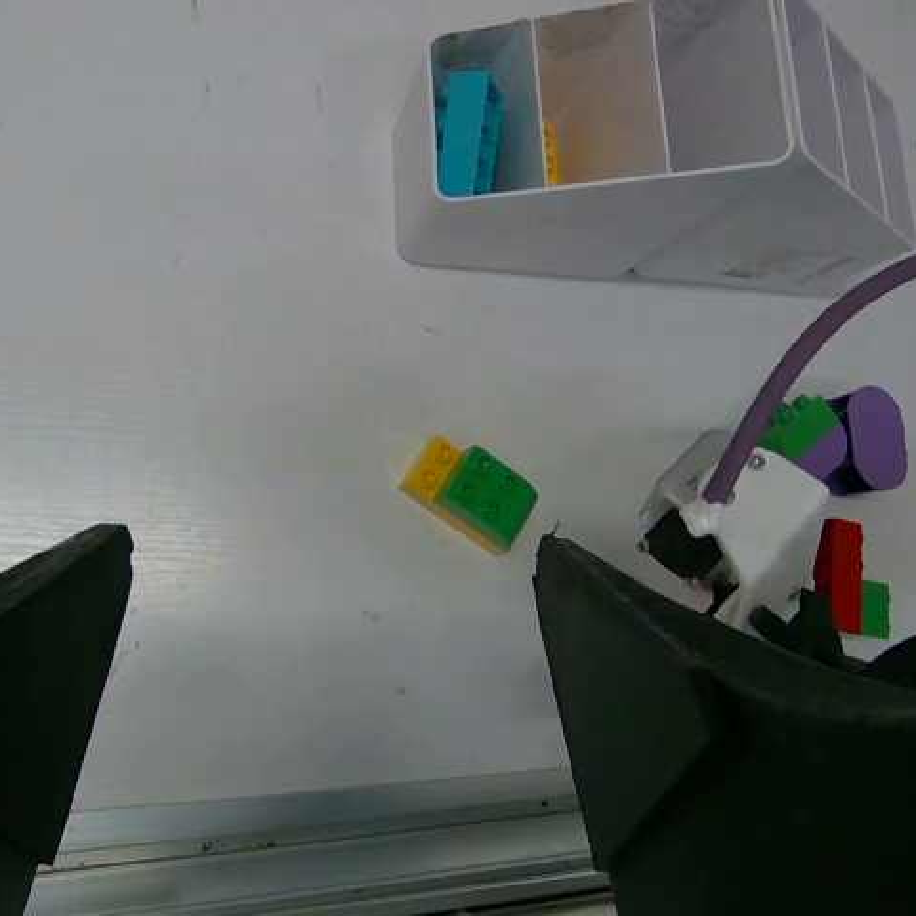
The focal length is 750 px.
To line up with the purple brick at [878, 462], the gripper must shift right.
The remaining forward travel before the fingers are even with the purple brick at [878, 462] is 0.198 meters.
